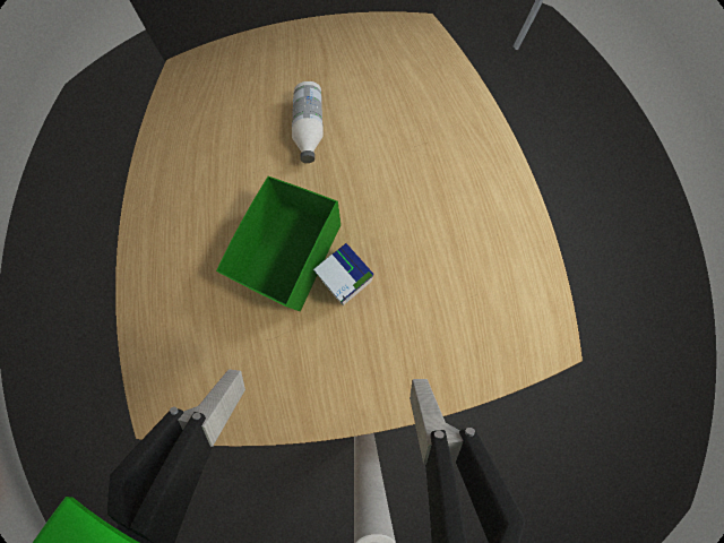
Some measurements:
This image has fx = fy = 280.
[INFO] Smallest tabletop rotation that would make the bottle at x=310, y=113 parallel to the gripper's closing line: 83°
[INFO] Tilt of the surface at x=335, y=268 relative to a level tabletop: 0°
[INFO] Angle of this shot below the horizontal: 78°
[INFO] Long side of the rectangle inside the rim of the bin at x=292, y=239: 18 centimetres
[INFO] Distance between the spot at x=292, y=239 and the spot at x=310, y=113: 28 centimetres
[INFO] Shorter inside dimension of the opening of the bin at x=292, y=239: 13 centimetres
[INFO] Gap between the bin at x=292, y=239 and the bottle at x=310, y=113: 9 centimetres
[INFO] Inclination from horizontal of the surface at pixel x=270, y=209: 89°
